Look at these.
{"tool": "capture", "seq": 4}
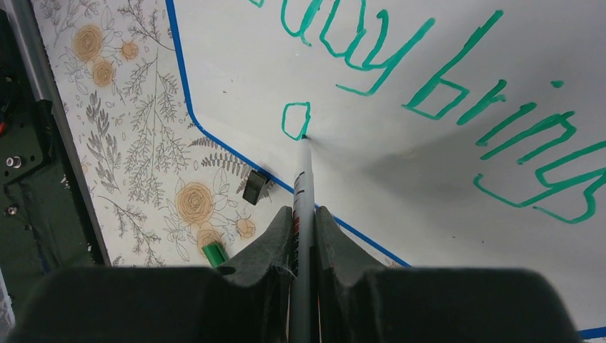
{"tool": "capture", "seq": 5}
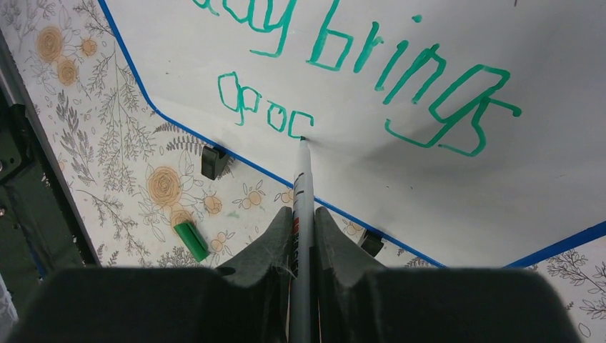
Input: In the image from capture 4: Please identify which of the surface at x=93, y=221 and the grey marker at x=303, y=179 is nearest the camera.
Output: the grey marker at x=303, y=179
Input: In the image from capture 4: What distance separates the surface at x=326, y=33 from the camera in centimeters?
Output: 13.5 centimeters
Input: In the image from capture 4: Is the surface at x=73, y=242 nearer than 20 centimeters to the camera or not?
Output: no
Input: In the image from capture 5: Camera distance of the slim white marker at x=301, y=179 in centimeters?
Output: 15.5 centimeters
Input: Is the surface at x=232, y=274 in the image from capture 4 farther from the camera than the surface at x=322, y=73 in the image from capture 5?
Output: no
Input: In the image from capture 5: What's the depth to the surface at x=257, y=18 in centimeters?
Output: 14.2 centimeters
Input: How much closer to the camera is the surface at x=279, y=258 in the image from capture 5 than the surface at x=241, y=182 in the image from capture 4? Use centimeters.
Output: 19.4 centimeters
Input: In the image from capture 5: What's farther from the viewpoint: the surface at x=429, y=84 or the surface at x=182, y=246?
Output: the surface at x=182, y=246
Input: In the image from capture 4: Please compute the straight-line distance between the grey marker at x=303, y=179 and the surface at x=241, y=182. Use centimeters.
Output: 13.8 centimeters
